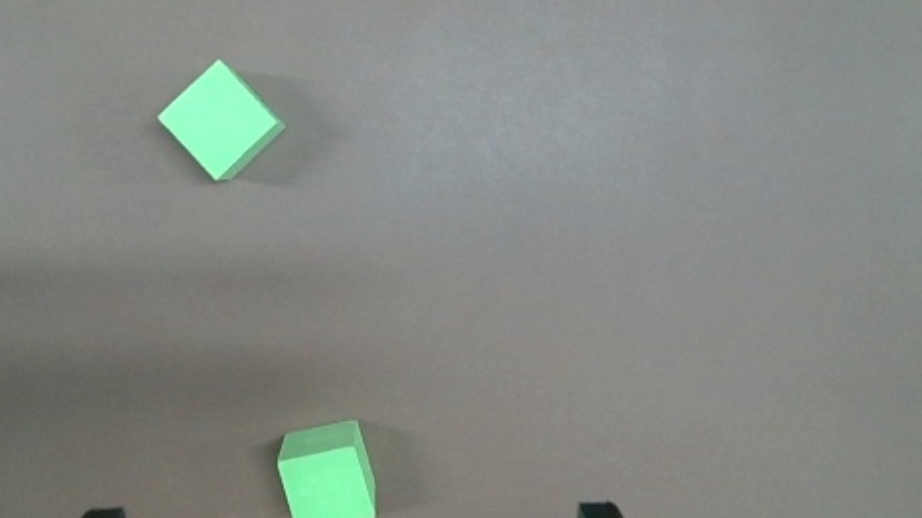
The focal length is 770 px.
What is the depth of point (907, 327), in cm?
62.5
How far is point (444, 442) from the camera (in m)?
0.624
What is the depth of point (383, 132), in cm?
59.9
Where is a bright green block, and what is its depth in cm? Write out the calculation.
Pixel: (219, 121)
Edge pixels: (188, 86), (254, 157)
Size in the image = √((254 - 188)² + (157 - 86)²) = 97 px
Real size ≈ 6.6 cm
Depth = focal length · real size / size in the image = 770 · 6.6 / 97 = 52.4 cm
